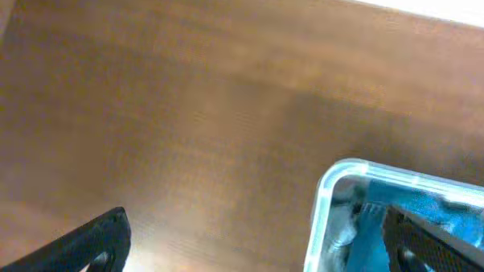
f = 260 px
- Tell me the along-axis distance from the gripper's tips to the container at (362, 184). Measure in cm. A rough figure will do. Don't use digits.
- sixteen centimetres
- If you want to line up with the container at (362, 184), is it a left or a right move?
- right
